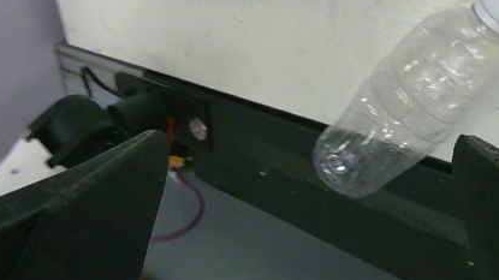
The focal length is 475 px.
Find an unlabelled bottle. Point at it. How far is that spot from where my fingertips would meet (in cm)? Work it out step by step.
Where the fingertips would meet: at (307, 143), depth ≈ 14.9 cm
Unlabelled bottle: at (422, 104), depth ≈ 30.7 cm
Ahead = object depth - fingertip depth = 30.7 - 14.9 = 15.8 cm
Right of the fingertips ≈ 7.1 cm
Down from the fingertips ≈ -0.6 cm
Distance = √(ahead² + right² + down²) = √(15.8² + 7.1² + (-0.6)²) = 17.3 cm
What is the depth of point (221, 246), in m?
0.662
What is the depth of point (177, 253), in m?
0.764
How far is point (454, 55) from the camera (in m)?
0.295
